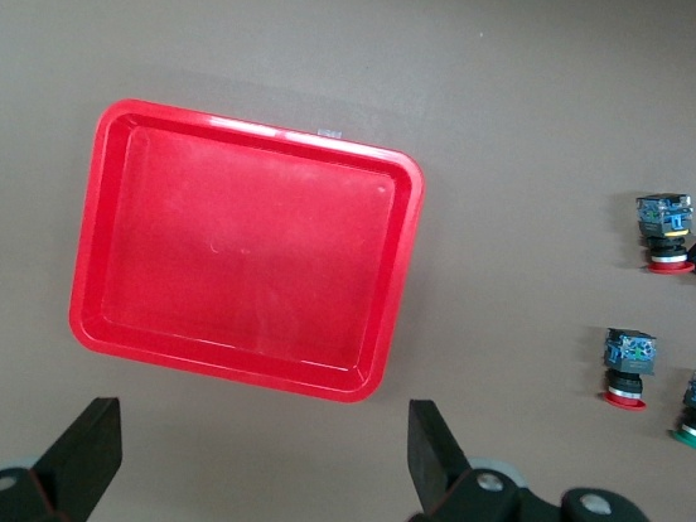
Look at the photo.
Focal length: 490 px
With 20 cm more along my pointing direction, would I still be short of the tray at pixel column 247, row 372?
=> Yes
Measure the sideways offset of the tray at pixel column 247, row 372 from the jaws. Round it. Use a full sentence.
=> To line the gripper up with the tray at pixel column 247, row 372, it needs to move 4 cm left.
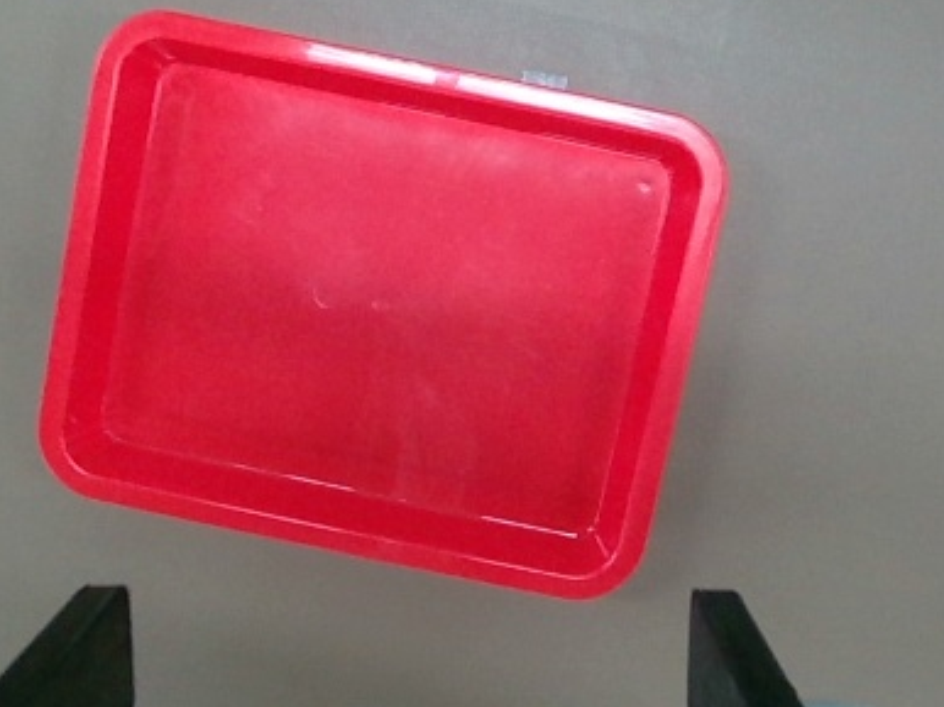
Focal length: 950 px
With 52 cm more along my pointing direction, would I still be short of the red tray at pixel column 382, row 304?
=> No
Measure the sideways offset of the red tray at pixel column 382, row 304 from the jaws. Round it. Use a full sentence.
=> To line the gripper up with the red tray at pixel column 382, row 304, it needs to move 4 cm left.
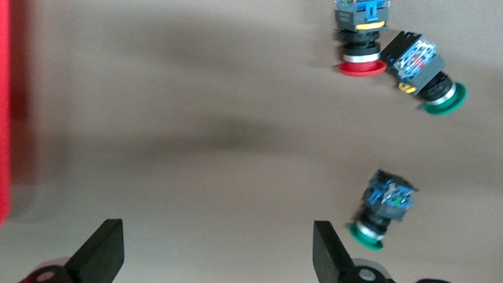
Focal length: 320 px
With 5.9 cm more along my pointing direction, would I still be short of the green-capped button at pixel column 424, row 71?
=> Yes
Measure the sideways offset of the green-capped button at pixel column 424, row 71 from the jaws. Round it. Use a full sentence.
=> To line the gripper up with the green-capped button at pixel column 424, row 71, it needs to move 17 cm right.
